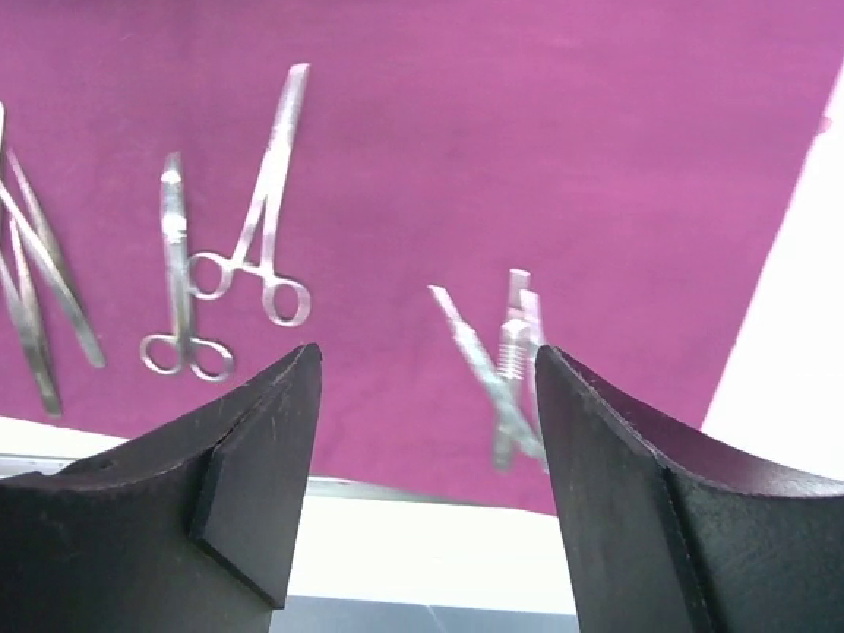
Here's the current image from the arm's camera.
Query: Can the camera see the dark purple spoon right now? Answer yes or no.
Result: No.
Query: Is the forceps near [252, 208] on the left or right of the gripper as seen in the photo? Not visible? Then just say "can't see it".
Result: Left.
